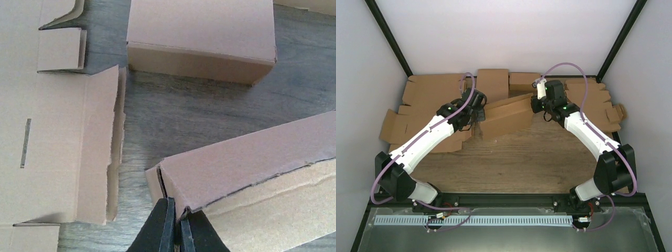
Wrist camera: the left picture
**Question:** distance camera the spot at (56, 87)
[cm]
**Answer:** 31.2 cm.

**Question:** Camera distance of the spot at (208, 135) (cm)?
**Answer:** 32.5 cm.

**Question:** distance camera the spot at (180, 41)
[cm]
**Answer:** 28.3 cm.

